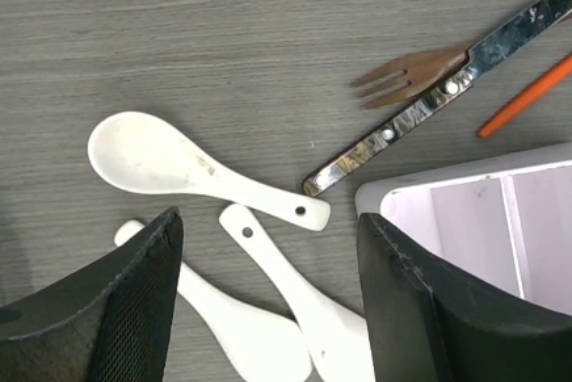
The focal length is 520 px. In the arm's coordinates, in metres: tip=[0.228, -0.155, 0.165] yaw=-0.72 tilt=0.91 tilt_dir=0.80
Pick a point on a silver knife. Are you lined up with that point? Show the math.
Silver knife: at (560, 3)
Spot straight below the gripper: (260, 201)
Error right in the image ≈ 0.174 m
Error up in the image ≈ 0.114 m
Image right, in the arm's axes = (cos(yaw), sin(yaw)) = (cos(-0.72), sin(-0.72)) = (0.752, -0.659)
Image up, in the arm's axes = (-sin(yaw), cos(yaw)) = (0.659, 0.752)
Move = error right × image right + error up × image up = 0.174 × (0.752, -0.659) + 0.114 × (0.659, 0.752) = (0.206, -0.029) m
New position = tip + move = (0.228, -0.155) + (0.206, -0.029) = (0.434, -0.184) m
Distance to move = √(0.206² + (-0.029)²) = 0.208 m
Lined up (within 0.02 m)? 0.208 ≥ 0.02, so no
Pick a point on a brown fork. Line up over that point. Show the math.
Brown fork: at (408, 75)
Spot straight below the gripper: (260, 201)
Error right in the image ≈ 0.086 m
Error up in the image ≈ 0.073 m
Image right, in the arm's axes = (cos(yaw), sin(yaw)) = (cos(-0.72), sin(-0.72)) = (0.752, -0.659)
Image up, in the arm's axes = (-sin(yaw), cos(yaw)) = (0.659, 0.752)
Move = error right × image right + error up × image up = 0.086 × (0.752, -0.659) + 0.073 × (0.659, 0.752) = (0.113, -0.002) m
New position = tip + move = (0.228, -0.155) + (0.113, -0.002) = (0.341, -0.157) m
Distance to move = √(0.113² + (-0.002)²) = 0.113 m
Lined up to begin with (within 0.02 m)? 0.113 ≥ 0.02, so no
